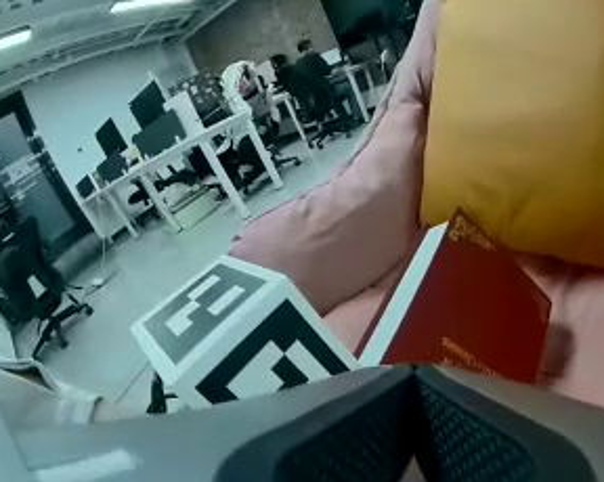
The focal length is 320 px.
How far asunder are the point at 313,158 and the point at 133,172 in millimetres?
1806

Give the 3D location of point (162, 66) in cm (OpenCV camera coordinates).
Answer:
(-266.4, -297.1, 541.4)

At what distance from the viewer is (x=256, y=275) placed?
16.1cm

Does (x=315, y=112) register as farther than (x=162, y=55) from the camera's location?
No

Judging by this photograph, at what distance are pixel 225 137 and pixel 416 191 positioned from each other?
320.4 cm

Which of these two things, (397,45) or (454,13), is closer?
(454,13)

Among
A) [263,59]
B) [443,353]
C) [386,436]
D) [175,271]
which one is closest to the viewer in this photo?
[386,436]

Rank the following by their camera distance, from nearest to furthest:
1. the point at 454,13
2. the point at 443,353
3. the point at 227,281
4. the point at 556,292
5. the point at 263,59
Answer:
the point at 227,281 < the point at 443,353 < the point at 556,292 < the point at 454,13 < the point at 263,59

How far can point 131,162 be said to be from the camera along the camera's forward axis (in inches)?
135.23

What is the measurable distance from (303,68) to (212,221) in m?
1.95

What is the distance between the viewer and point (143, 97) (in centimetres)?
265.4

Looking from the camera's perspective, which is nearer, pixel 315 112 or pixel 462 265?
pixel 462 265

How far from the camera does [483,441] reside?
0.208 ft

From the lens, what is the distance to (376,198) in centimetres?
45.6

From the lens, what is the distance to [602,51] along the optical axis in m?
0.19

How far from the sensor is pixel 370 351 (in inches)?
9.49

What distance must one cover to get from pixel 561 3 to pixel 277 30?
522.7 cm

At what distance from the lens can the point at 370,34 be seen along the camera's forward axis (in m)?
3.44

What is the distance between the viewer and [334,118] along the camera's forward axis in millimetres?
3896

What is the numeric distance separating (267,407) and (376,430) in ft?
0.10

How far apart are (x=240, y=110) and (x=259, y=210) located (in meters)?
0.95

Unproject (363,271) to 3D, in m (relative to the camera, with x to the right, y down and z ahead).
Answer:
(0.087, 0.045, 0.456)

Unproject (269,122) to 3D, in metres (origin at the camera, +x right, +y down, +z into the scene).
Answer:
(-0.380, -1.210, 3.300)
